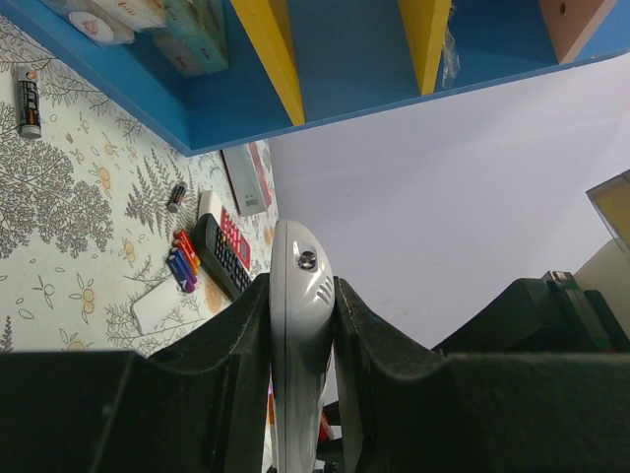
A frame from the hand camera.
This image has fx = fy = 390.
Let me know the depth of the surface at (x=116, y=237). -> About 11.6 inches.
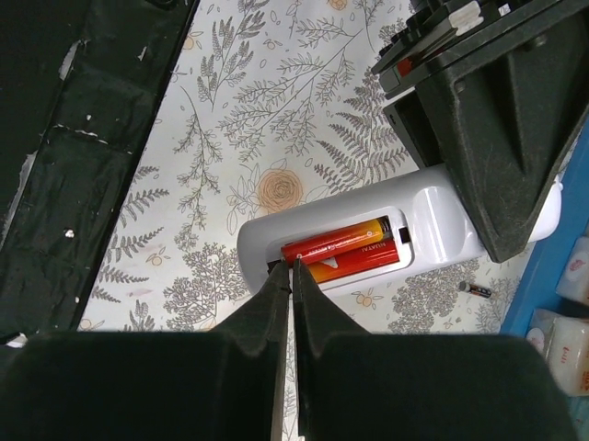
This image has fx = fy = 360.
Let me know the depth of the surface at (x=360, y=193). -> About 6.0 inches.
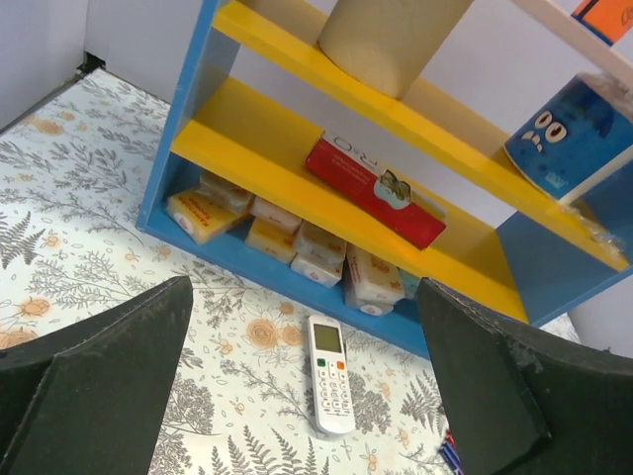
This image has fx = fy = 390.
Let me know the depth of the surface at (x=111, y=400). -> About 3.6 inches.
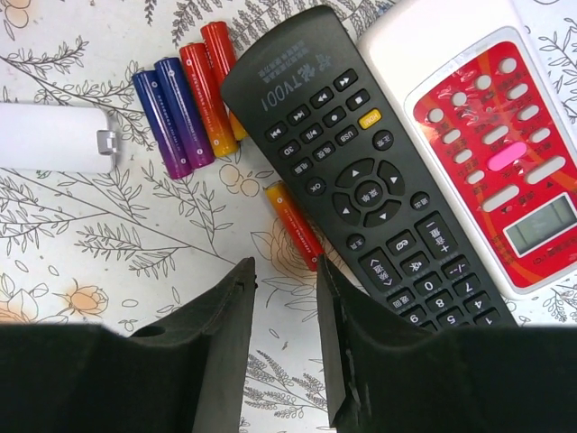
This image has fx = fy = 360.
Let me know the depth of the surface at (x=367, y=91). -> About 4.7 inches.
